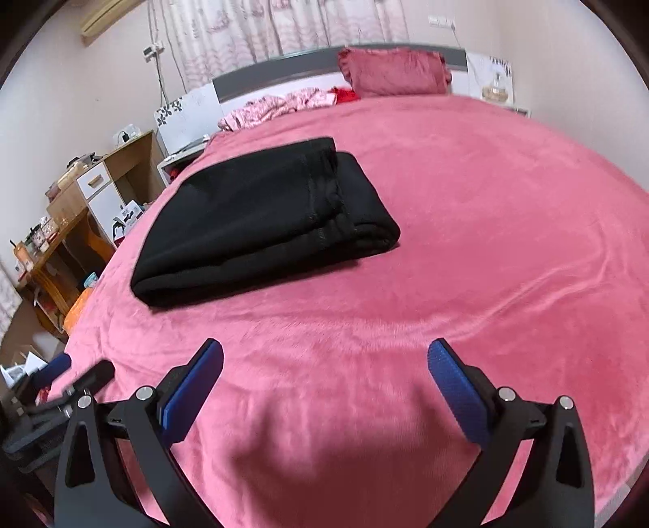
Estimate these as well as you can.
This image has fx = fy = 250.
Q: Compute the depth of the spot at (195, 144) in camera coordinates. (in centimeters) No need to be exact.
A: 137 centimeters
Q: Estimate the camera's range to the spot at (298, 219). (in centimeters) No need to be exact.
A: 24 centimeters
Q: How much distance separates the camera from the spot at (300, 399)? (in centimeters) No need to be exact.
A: 17 centimeters
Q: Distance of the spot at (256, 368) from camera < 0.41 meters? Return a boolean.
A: true
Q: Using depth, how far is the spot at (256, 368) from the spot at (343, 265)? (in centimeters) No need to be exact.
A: 13 centimeters
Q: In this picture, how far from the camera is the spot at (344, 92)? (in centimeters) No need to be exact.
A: 121 centimeters
